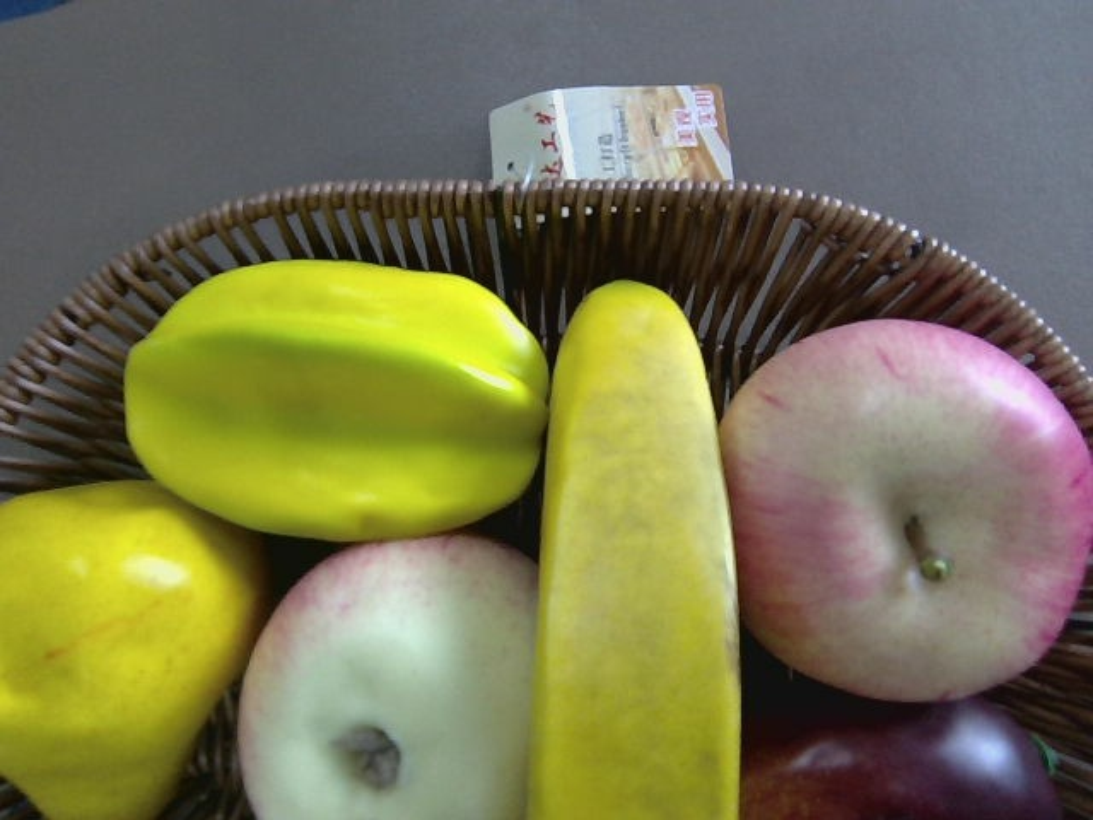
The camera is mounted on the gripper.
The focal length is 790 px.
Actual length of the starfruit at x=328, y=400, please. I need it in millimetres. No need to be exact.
roughly 99 millimeters
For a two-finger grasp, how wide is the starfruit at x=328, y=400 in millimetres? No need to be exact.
roughly 67 millimeters
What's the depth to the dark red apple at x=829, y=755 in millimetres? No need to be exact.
roughly 172 millimeters
